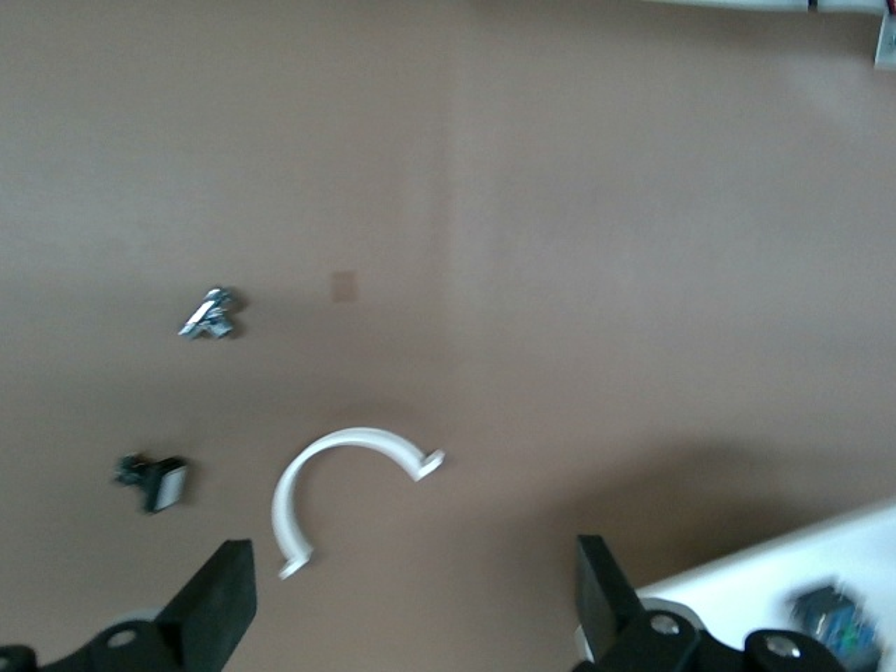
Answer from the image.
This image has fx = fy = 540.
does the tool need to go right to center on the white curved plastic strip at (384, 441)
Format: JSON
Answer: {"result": false}
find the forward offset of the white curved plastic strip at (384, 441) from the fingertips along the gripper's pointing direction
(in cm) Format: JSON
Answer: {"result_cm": 37.0}
